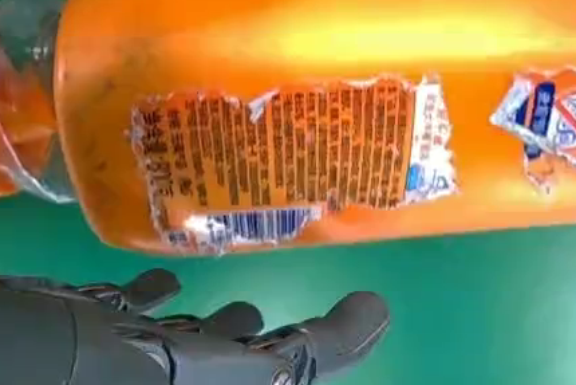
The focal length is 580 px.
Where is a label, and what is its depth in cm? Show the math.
Position in the image: (255, 165)
Edges: (147, 176), (449, 152)
Size in pixels = sqrt((449 - 147)^2 + (176 - 152)^2) = 303 px
Actual size ≈ 7.1 cm
Distance = focal length * actual size / size in pixels = 580 * 7.1 / 303 = 13.6 cm
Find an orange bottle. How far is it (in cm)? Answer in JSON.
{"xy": [350, 85], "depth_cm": 12.7}
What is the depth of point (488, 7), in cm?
12.7
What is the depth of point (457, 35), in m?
0.13
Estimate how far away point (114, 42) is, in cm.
12.7
